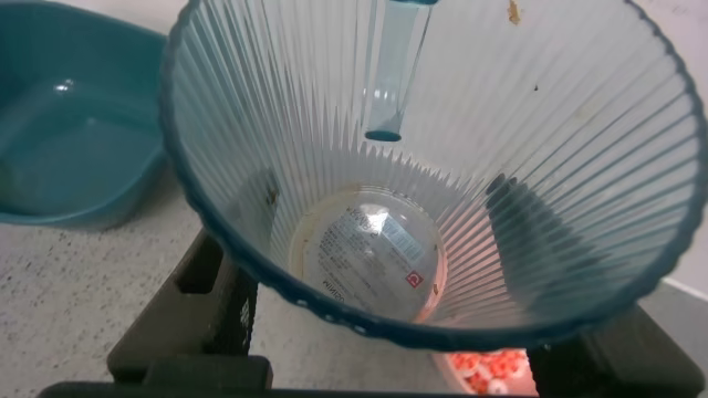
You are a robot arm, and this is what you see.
Is distance camera to the spot at pixel (155, 264) smaller than 0.2 m? No.
Please identify which of the spot at pixel (675, 279) and the spot at pixel (35, 75) is nearest the camera. The spot at pixel (35, 75).
I'm wondering how far the solid near (487, 370) is from the spot at pixel (155, 264). 0.297 m.
The spot at pixel (92, 42) from the spot at pixel (675, 279), distance? 0.684 m.
Can you tell how far the solid near (487, 370) is from the camera? 0.302 m.
